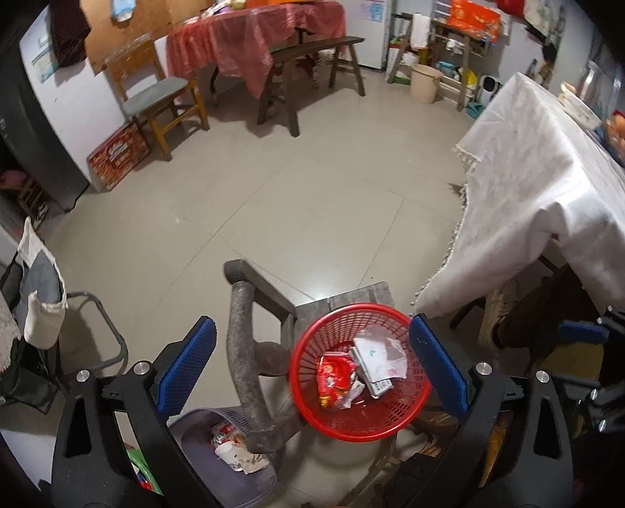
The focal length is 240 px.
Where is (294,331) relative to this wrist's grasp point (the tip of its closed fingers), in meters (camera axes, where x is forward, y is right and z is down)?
(0.326, -0.038, 0.125)

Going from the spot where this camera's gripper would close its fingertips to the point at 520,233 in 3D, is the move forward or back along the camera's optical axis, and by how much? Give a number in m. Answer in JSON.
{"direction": "forward", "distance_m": 0.035}

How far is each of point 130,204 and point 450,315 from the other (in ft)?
5.159

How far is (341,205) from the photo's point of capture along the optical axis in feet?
3.132

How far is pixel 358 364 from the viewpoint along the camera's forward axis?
1.195 feet

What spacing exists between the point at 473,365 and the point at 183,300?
0.885 metres

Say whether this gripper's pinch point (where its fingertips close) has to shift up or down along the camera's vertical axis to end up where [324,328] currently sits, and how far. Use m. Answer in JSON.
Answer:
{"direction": "down", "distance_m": 0.077}

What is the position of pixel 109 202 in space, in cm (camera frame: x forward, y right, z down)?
(104.6, -123.7, -29.3)

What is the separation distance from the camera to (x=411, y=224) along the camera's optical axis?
0.906 metres

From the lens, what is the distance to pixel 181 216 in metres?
0.955

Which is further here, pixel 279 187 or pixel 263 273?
pixel 279 187

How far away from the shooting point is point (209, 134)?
1286mm

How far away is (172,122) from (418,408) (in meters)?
1.554

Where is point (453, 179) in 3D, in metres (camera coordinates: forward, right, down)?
(1.047, 0.713, -0.367)

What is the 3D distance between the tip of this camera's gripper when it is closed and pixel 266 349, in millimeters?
211

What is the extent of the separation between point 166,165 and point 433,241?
56.68 inches

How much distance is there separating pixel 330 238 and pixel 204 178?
0.704m

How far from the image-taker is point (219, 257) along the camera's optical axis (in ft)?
2.785

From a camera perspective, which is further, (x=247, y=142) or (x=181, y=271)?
(x=247, y=142)

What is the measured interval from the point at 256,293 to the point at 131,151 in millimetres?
1491

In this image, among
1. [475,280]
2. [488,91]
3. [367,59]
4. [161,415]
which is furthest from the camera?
[367,59]

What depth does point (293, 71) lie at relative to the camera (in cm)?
157.1

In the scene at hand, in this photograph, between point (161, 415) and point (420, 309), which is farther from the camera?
point (420, 309)

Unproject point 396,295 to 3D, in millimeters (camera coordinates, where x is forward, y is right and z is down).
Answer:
(763, 276, 149)

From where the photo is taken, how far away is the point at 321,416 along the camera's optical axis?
0.280 meters

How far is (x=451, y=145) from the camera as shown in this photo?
1197 millimetres

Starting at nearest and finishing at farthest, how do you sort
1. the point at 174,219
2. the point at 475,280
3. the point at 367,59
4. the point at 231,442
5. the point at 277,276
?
the point at 475,280 → the point at 231,442 → the point at 277,276 → the point at 174,219 → the point at 367,59
